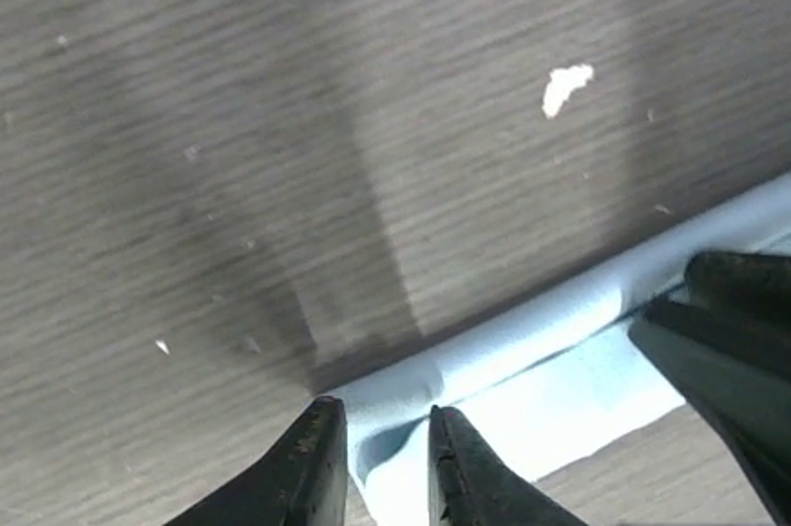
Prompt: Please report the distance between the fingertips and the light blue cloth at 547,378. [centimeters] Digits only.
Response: 3.8

